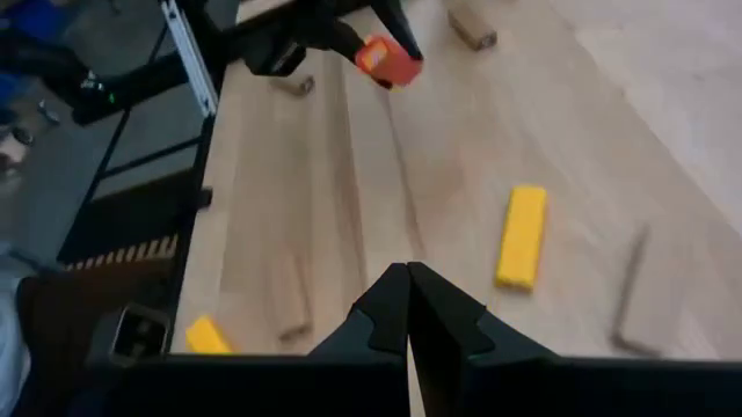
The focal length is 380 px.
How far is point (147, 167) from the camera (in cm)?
202.9
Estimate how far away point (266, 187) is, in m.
0.384
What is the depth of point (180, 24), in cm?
48.3
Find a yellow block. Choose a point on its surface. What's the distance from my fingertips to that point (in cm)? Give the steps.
Where the fingertips would meet: pixel (409, 274), depth ~ 10.9 cm
Yellow block: pixel (518, 248), depth ~ 24.8 cm
Ahead = object depth - fingertip depth = 24.8 - 10.9 = 13.9 cm
Right of the fingertips ~ 8.6 cm
Down from the fingertips ~ 0.7 cm
Straight-line distance = sqrt(ahead**2 + right**2 + down**2) = sqrt(13.9**2 + 8.6**2 + 0.7**2) = 16.4 cm
